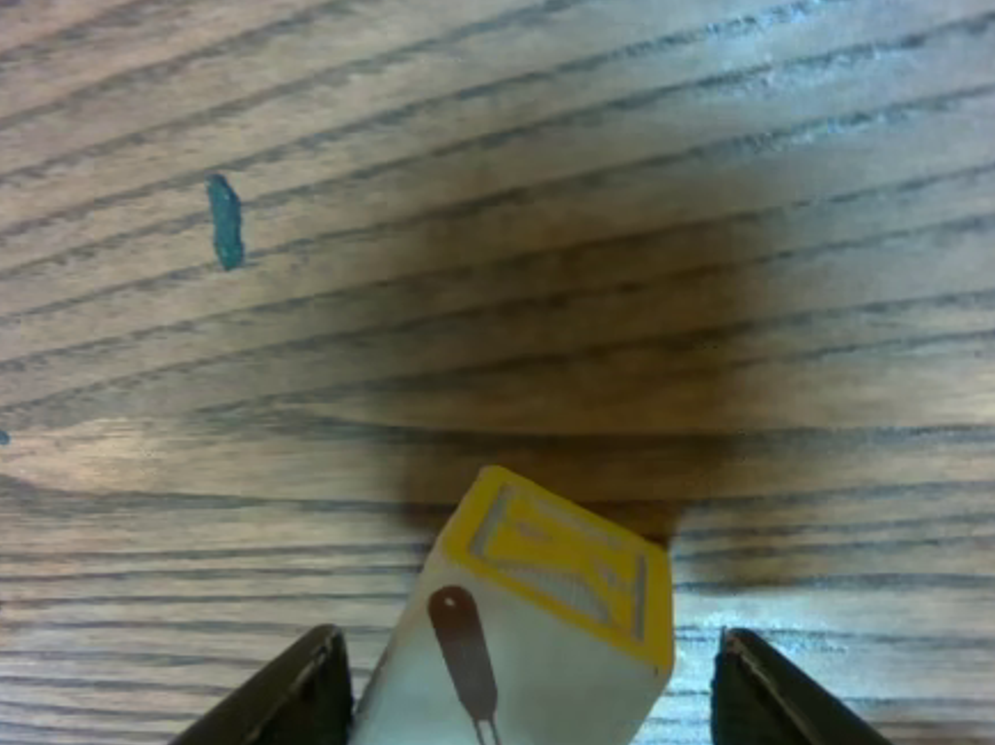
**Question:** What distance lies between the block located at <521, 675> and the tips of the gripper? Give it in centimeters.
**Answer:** That's about 1.4 cm.

